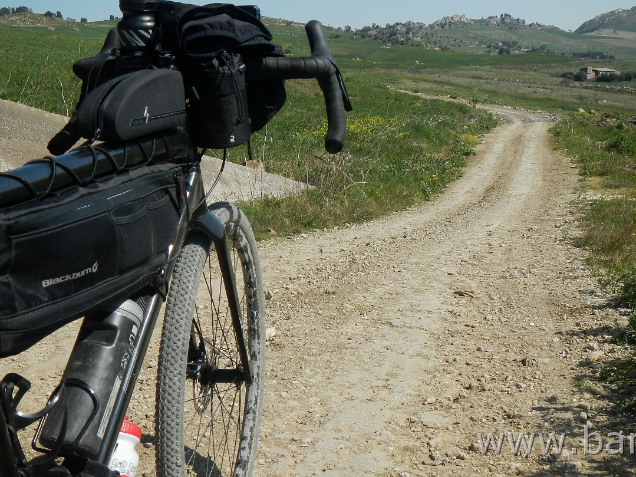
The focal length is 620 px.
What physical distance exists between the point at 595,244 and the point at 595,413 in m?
4.40

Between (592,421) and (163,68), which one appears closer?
(163,68)

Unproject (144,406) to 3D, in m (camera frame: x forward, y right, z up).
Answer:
(3.23, -0.90, -0.87)

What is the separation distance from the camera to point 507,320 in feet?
15.2

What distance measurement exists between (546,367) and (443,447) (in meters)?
1.18

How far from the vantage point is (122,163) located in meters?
1.56

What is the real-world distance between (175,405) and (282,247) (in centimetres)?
527

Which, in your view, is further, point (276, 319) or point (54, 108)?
point (54, 108)

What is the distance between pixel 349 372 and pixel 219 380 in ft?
4.80

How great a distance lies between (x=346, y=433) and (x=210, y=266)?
1083mm

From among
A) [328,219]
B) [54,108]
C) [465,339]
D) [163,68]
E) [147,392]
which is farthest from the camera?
[54,108]

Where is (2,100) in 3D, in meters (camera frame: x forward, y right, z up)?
(7.44, -3.74, 1.64)

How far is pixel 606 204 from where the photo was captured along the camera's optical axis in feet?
34.9

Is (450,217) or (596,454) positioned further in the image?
(450,217)

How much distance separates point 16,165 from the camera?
24.0 feet

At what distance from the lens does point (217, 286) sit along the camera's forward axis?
13.0 feet

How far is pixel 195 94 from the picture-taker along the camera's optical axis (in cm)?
185

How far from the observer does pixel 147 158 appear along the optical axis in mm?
1695

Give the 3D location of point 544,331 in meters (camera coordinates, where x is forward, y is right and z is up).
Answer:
(4.37, 1.61, -0.66)

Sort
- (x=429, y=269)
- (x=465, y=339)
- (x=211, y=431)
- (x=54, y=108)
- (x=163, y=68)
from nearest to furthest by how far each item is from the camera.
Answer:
(x=163, y=68), (x=211, y=431), (x=465, y=339), (x=429, y=269), (x=54, y=108)

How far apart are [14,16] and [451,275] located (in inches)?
223

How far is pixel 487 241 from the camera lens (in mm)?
7877

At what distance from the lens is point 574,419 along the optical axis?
3.07m
